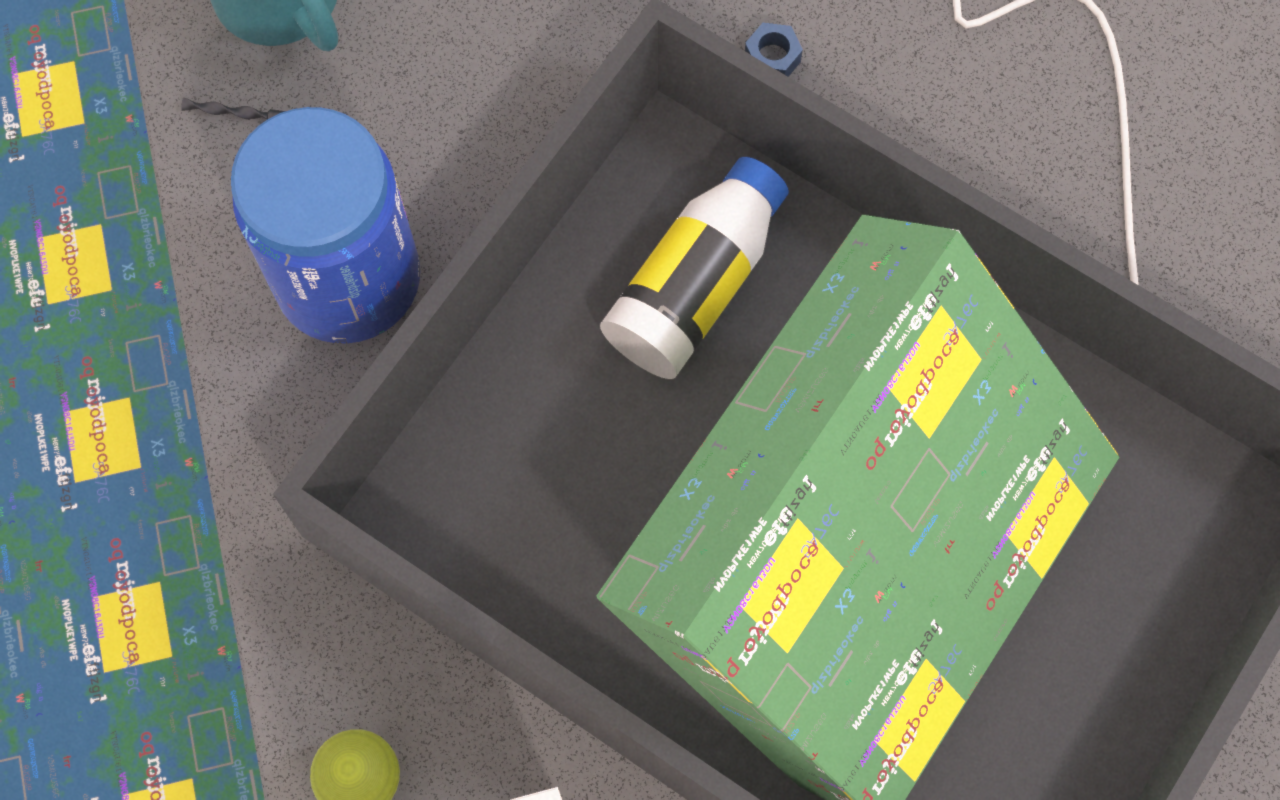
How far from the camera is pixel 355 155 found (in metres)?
0.85

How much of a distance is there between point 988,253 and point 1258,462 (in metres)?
0.17

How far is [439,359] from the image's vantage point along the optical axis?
3.020ft

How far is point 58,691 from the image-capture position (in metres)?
1.82

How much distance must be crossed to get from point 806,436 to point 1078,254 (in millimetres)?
195

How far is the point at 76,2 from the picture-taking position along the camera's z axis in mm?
2059

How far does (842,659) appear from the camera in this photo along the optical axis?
79.7cm

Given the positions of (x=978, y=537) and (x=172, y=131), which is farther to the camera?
(x=172, y=131)

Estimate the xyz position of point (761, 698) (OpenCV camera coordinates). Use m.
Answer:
(0.049, 0.120, 0.771)

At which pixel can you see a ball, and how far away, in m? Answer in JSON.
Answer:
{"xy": [355, 768], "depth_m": 0.845}

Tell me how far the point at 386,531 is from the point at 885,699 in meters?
0.25

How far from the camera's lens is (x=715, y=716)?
0.89 metres

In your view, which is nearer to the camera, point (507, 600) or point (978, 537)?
point (978, 537)

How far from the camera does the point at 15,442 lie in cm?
190.2

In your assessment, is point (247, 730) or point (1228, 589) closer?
point (1228, 589)

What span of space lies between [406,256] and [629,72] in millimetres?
140

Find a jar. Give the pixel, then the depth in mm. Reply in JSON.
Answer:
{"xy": [326, 224], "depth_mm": 838}

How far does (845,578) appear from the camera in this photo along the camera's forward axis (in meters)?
0.79

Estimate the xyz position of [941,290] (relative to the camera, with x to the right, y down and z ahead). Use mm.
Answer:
(124, -45, 792)
